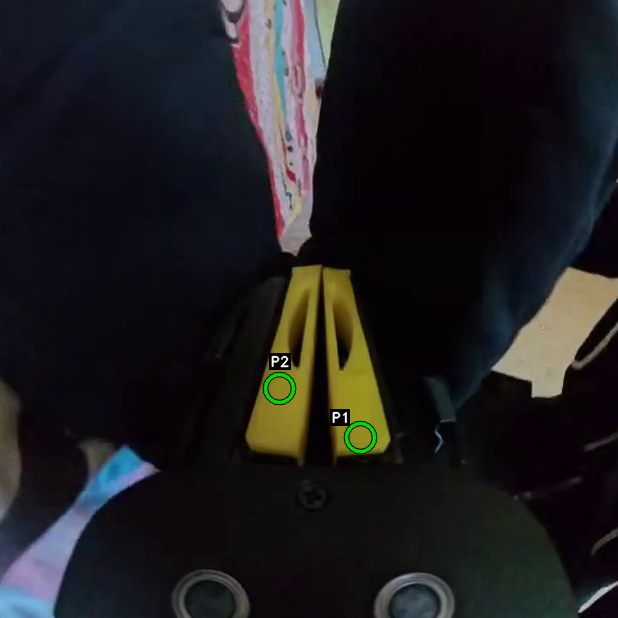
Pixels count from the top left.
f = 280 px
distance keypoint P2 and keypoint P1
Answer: Around 1.0 in
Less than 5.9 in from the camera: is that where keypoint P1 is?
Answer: Yes
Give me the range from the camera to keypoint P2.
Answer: Around 3.1 in
